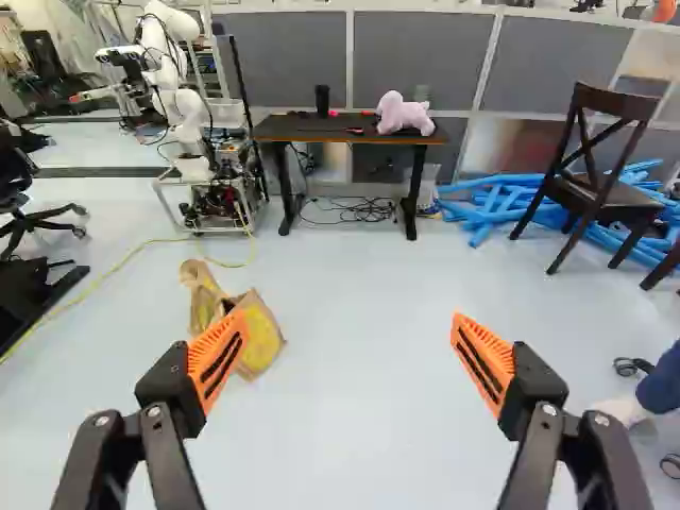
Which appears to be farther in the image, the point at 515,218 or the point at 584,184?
the point at 515,218

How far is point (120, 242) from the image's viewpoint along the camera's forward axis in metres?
1.669

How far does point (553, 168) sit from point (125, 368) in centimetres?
226.7

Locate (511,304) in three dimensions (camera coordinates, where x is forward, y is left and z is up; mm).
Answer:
(1302, -823, -199)

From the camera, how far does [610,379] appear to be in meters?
1.002

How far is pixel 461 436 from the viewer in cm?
86.7

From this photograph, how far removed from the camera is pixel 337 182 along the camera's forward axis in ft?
6.839

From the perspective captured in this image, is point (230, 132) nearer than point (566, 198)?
No

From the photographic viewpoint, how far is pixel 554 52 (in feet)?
4.830

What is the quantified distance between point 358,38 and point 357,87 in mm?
251

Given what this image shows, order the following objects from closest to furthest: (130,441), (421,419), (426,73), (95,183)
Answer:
(130,441)
(421,419)
(426,73)
(95,183)

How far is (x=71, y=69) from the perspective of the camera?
4.752 m

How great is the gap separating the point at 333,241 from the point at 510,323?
1.091m

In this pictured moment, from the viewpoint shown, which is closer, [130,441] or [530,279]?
[130,441]

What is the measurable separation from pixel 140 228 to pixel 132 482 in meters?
1.615

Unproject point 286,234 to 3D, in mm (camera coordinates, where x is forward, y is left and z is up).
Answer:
(1736, 439, 213)

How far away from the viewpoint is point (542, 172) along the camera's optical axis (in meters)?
1.955

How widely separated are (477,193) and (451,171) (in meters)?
0.273

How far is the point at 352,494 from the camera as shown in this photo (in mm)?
752

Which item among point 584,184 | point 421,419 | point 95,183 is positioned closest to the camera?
point 421,419

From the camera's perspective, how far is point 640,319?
3.960ft

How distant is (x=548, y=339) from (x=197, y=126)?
2064 mm

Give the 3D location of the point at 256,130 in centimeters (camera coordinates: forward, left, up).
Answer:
(139.8, 52.0, 74.7)
